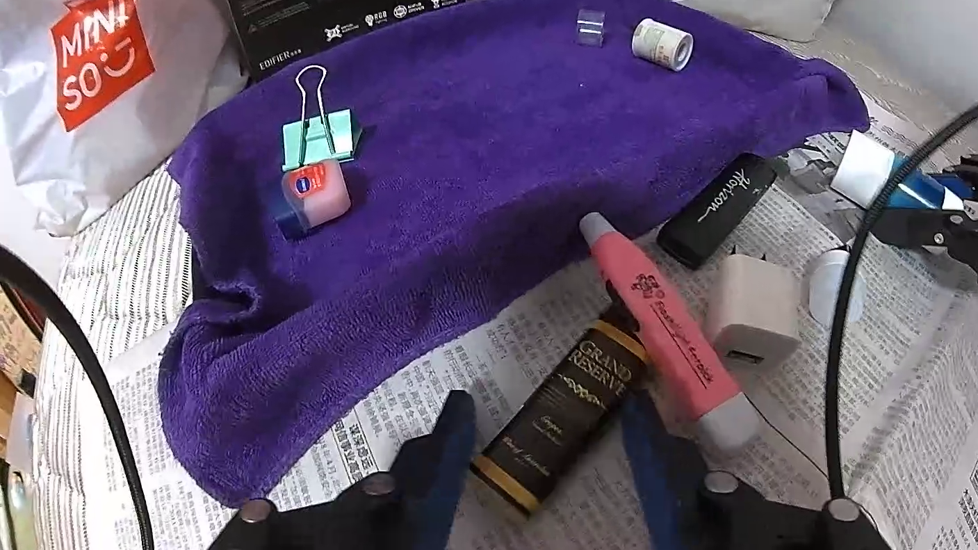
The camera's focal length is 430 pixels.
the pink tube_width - 0.7 inches
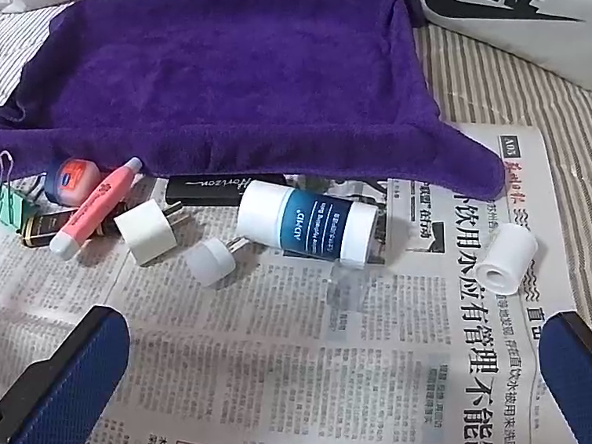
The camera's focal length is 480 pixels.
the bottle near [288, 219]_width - 1.3 inches
